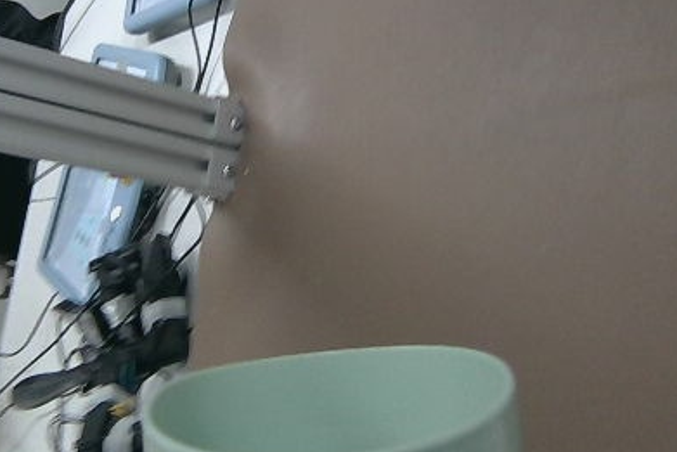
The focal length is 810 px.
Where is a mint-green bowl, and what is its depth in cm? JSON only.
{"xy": [338, 421], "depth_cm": 18.6}
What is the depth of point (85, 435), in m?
0.676
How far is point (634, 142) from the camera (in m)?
0.325
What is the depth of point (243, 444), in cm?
18.3
